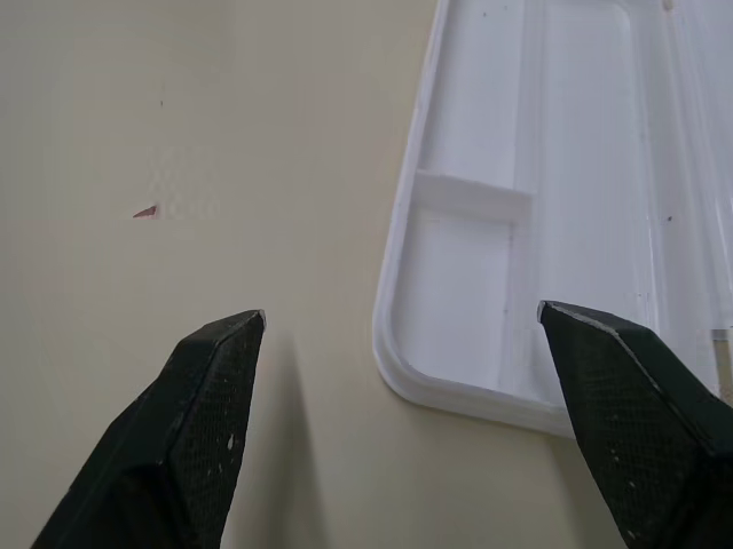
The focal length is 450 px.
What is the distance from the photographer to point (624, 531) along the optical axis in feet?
0.234

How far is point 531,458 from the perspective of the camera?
0.114 metres

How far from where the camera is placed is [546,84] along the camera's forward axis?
0.181 meters

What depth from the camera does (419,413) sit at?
0.385ft

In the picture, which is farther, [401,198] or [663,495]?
[401,198]

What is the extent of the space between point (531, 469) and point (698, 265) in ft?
0.304

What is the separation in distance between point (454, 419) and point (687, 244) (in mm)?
104

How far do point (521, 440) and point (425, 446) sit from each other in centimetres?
2.5

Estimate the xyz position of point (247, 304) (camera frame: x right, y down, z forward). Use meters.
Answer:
(-0.032, 0.008, 0.126)

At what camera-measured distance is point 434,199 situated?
14.8cm

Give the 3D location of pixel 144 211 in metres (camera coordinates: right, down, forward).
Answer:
(-0.068, -0.020, 0.140)

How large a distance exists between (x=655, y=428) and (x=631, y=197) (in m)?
0.119

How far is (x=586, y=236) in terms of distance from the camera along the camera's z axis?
0.492 ft

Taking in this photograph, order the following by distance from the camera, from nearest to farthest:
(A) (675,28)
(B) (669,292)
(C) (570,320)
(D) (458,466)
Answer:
(C) (570,320), (D) (458,466), (B) (669,292), (A) (675,28)

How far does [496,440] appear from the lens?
0.116m

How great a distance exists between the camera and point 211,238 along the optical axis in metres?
0.136

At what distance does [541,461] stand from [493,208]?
0.258ft

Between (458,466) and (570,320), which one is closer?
(570,320)

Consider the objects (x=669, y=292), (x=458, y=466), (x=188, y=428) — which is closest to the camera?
(x=188, y=428)

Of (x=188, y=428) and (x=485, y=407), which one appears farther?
(x=485, y=407)

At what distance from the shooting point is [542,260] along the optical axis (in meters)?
0.144

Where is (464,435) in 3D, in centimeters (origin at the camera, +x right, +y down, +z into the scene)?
(2.6, 4.1, 11.6)
